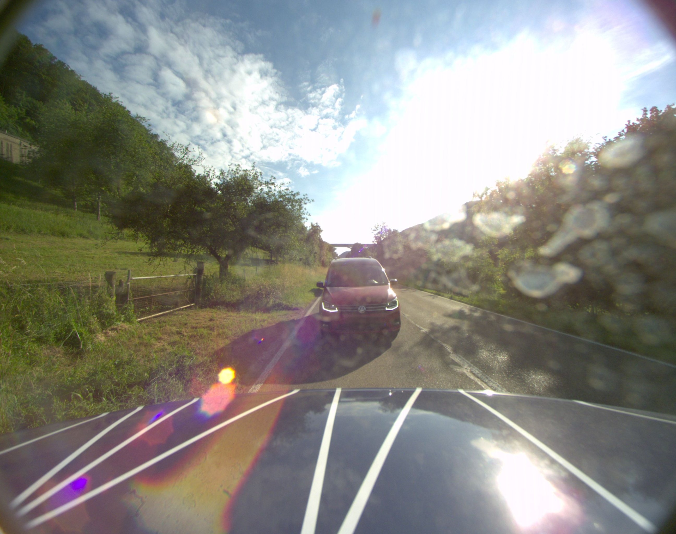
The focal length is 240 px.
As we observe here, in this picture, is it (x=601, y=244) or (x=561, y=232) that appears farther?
(x=561, y=232)

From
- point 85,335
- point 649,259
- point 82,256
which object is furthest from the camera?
point 82,256

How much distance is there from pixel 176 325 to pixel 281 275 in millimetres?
12984

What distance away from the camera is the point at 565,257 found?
29.0 feet

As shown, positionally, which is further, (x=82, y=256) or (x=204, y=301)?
(x=82, y=256)

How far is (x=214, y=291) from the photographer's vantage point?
32.5 feet

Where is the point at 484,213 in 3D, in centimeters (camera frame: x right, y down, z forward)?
(1143, -441, 1868)

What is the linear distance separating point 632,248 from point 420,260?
15525 millimetres

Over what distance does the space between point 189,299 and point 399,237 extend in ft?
190

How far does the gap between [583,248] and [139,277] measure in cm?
2125

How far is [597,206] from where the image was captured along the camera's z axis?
776 cm

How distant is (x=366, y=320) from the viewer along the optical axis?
15.3 feet

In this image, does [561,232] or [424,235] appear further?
[424,235]

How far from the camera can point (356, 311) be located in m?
4.61

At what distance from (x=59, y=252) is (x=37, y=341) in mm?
19286

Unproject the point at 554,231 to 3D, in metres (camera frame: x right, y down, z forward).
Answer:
(7.70, -1.37, 8.48)

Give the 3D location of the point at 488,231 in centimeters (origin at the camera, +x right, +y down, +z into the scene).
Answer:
(1067, -273, 1703)

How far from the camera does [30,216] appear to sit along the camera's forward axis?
69.9 feet

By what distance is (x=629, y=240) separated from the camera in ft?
21.3

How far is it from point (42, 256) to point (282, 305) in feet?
53.2

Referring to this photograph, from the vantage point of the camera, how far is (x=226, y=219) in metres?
11.7

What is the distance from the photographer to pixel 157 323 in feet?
22.5

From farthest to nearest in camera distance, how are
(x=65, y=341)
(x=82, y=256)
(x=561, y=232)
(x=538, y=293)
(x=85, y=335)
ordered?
(x=82, y=256) > (x=538, y=293) > (x=561, y=232) > (x=85, y=335) > (x=65, y=341)
